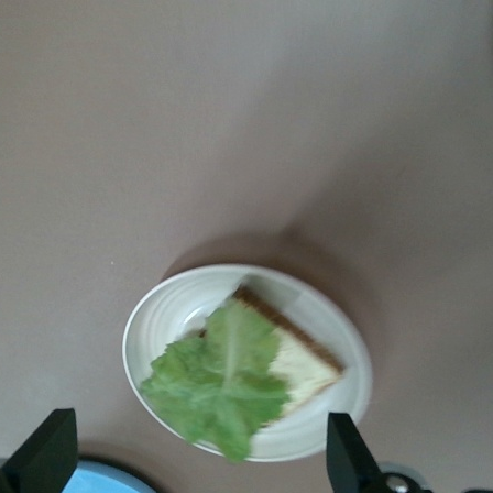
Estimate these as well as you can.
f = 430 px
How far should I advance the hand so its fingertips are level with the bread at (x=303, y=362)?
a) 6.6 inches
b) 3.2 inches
a
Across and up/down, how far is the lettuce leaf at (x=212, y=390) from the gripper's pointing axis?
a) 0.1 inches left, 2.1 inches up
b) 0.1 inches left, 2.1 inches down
b
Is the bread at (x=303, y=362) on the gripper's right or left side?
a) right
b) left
a
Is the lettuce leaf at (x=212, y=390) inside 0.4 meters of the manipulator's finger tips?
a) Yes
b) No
a
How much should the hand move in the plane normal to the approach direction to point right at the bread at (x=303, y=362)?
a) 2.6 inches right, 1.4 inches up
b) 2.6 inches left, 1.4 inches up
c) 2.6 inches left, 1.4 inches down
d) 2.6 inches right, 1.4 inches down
d
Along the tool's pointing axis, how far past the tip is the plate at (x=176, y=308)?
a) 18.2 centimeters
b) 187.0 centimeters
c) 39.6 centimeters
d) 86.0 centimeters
a
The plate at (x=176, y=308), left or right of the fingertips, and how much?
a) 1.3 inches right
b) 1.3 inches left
b
